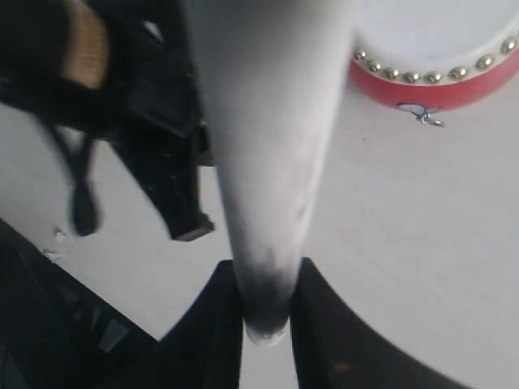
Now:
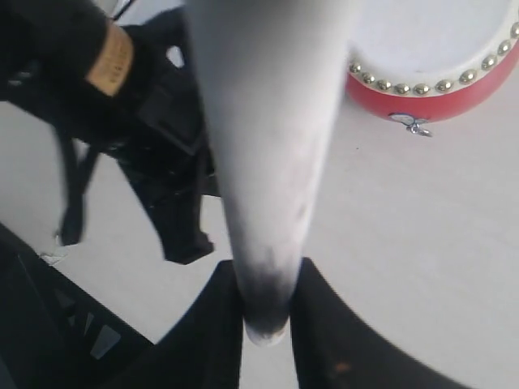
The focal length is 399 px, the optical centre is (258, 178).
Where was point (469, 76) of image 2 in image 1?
[487, 61]
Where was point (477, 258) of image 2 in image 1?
[493, 254]
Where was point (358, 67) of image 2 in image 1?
[363, 54]
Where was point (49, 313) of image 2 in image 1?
[53, 310]
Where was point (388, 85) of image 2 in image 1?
[396, 73]
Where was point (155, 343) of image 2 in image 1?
[158, 340]
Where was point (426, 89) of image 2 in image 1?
[438, 77]
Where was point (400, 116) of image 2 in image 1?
[409, 106]
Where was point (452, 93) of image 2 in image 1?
[468, 81]
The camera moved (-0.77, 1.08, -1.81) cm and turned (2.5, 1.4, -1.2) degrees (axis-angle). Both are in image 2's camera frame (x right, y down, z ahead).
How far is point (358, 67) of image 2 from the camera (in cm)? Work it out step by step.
Same point in image 1: (363, 54)
Lens distortion: small
Corrected for the turn = (363, 54) rotated by (-2.5, -1.4, 1.2) degrees = (354, 76)
Parallax in y = 76 − 67 = 9 px, too small to triangulate
Depth by eye ≈ 27.0 cm
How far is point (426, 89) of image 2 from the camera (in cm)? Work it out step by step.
Same point in image 1: (438, 77)
Lens distortion: small
Corrected for the turn = (438, 77) rotated by (-2.5, -1.4, 1.2) degrees = (427, 100)
Parallax in y = 100 − 89 = 11 px
Pixels from centre = 100 − 178 = -78 px
Depth = (focal length × move down − pixels from centre × move ahead) / parallax = (399 × 1.08 − (-78) × (-1.81)) / 11 = (430.92 − 141.18) / 11 = 289.74 / 11 = 26.3 cm
